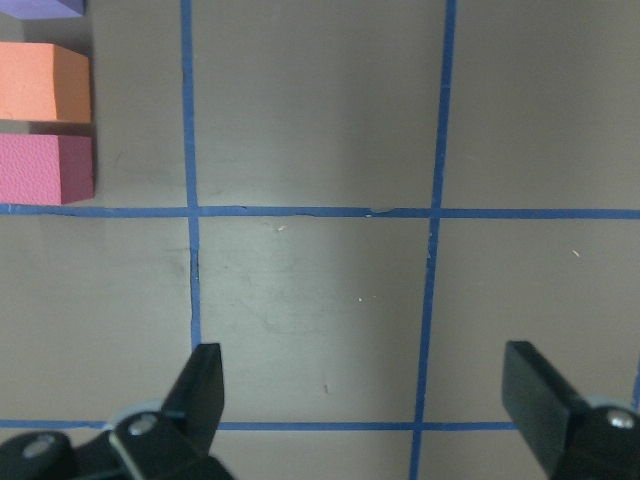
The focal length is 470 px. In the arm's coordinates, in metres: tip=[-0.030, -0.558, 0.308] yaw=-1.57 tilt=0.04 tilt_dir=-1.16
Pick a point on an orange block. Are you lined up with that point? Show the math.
Orange block: at (43, 75)
Going straight down, the gripper lands at: (334, 219)
Gap right in the picture ≈ -0.236 m
Gap up in the picture ≈ 0.131 m
Picture right, in the arm's axes = (cos(yaw), sin(yaw)) = (cos(-1.57), sin(-1.57)) = (0.001, -1.000)
Picture up, in the arm's axes = (-sin(yaw), cos(yaw)) = (1.000, 0.001)
Move = gap right · picture right + gap up · picture up = -0.236 · (0.001, -1.000) + 0.131 · (1.000, 0.001) = (0.131, 0.236) m
New position = tip + move = (-0.030, -0.558) + (0.131, 0.236) = (0.101, -0.322) m
Length of the move = √(0.131² + 0.236²) = 0.270 m
Lined up (within 0.02 m)? 0.270 ≥ 0.02, so no
